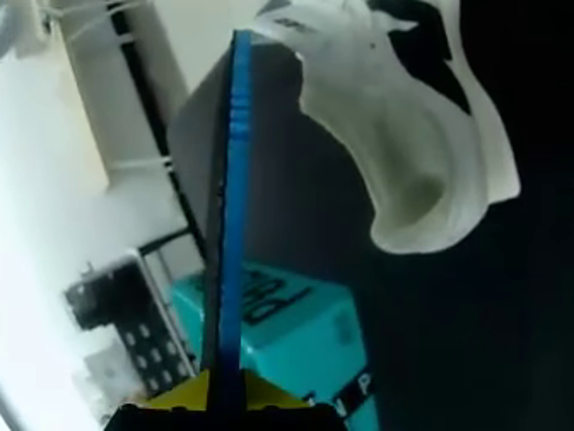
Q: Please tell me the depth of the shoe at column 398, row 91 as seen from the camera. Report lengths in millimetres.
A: Approximately 193 millimetres.
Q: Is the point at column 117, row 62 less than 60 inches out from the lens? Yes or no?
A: no
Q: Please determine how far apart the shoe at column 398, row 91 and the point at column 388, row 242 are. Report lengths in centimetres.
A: About 9.0 centimetres, straight-line.
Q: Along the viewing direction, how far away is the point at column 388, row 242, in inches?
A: The camera is 8.5 inches from the point at column 388, row 242.
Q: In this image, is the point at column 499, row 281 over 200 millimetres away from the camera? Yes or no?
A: yes
